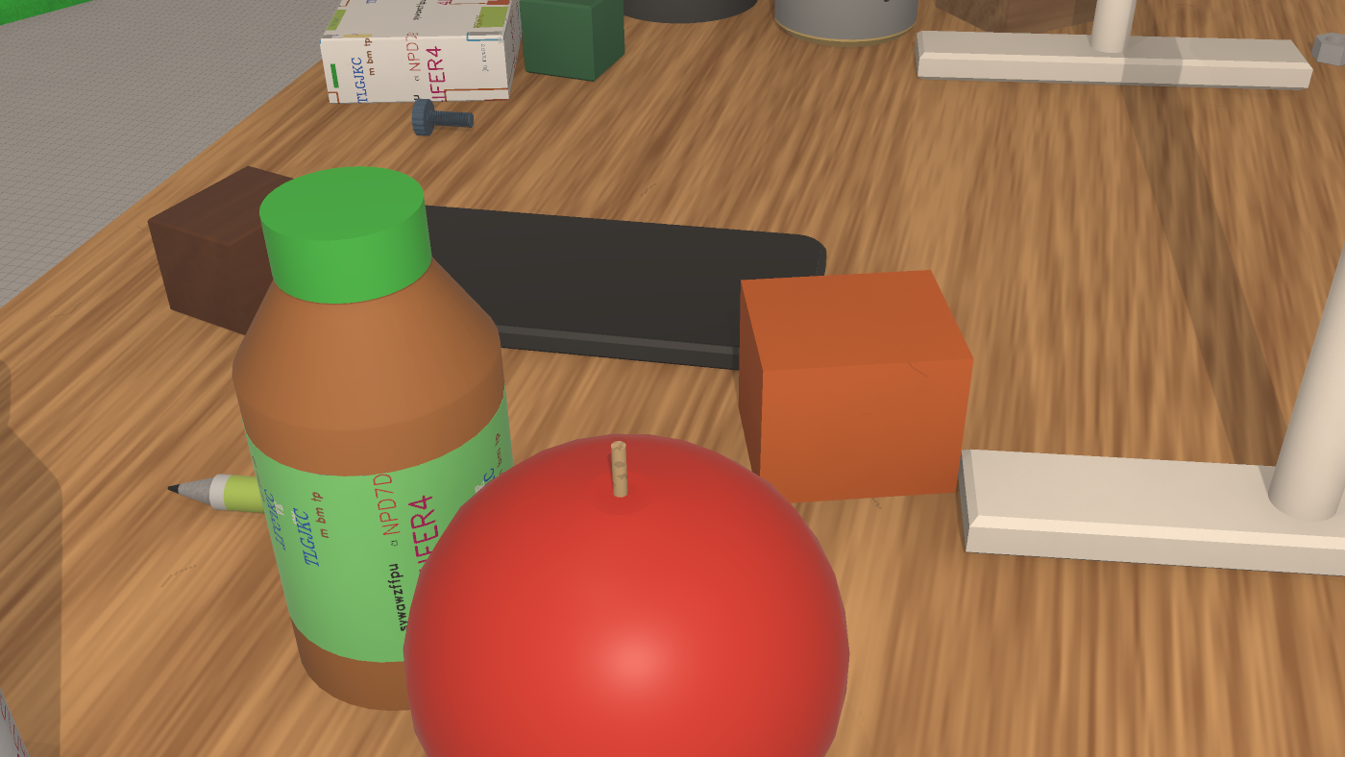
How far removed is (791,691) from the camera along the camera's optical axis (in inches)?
8.74

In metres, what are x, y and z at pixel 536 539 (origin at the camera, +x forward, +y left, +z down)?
(0.224, 0.023, 0.027)

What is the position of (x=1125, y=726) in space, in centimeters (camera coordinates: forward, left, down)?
(28.3, -9.6, 7.3)

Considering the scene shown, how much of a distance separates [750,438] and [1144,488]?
0.099 metres

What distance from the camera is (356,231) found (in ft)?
0.788

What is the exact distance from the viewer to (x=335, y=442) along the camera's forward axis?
0.815 feet

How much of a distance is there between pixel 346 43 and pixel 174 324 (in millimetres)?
175

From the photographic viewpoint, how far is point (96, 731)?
0.939 feet

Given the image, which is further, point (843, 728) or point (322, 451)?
point (843, 728)

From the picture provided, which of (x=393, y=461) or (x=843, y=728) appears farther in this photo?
(x=843, y=728)

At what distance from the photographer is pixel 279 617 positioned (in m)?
0.314

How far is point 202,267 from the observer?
407 mm

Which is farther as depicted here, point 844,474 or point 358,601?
point 844,474

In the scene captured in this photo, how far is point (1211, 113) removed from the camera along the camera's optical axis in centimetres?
54.2

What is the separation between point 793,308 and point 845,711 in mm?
106

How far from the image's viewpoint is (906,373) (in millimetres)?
325

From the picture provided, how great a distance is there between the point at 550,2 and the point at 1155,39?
0.259 m

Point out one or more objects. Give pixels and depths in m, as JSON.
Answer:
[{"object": "block", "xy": [852, 385], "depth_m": 0.326}, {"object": "nut", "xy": [1330, 49], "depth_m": 0.580}]
